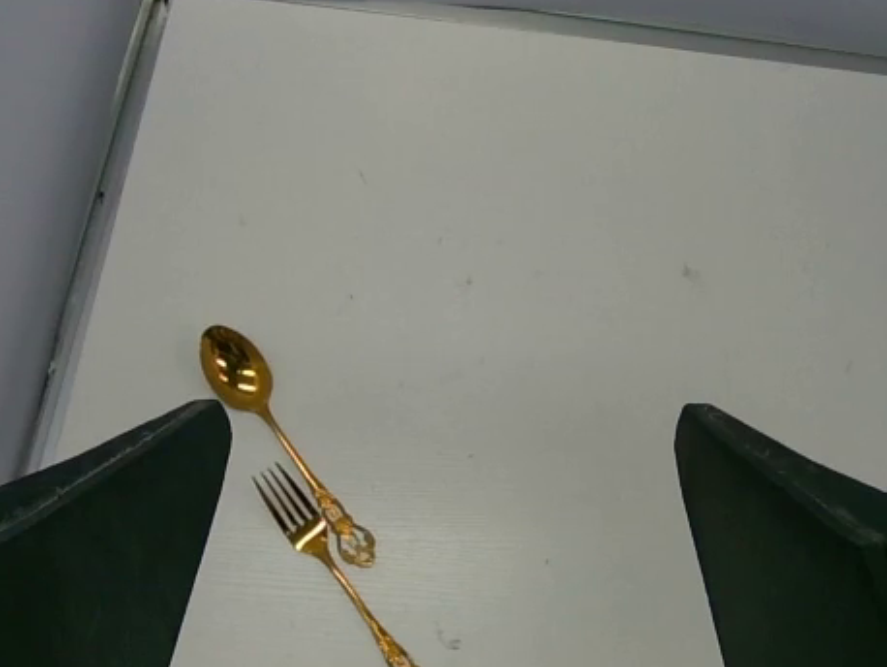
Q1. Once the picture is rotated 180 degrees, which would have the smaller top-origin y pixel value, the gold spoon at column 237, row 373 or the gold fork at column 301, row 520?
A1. the gold fork

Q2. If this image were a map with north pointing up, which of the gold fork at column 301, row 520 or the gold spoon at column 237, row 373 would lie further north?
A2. the gold spoon

